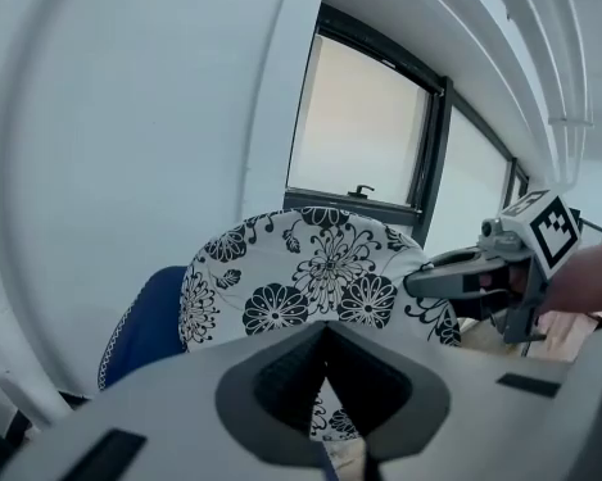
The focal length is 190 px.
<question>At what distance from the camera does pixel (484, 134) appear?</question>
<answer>104.8cm</answer>
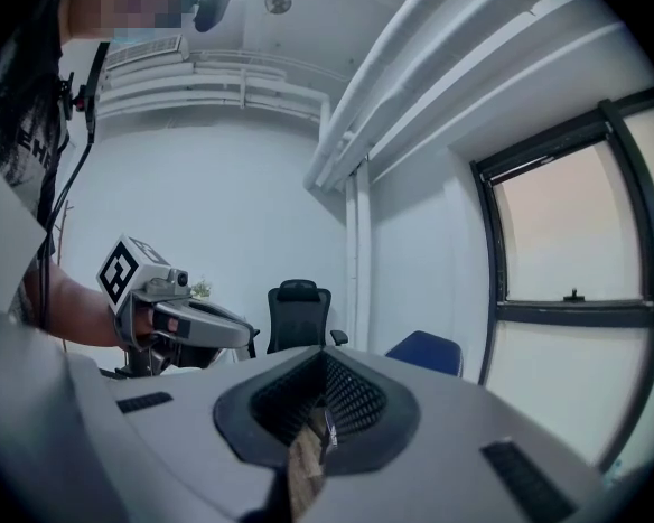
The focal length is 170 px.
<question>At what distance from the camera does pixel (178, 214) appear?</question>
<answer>117.3cm</answer>
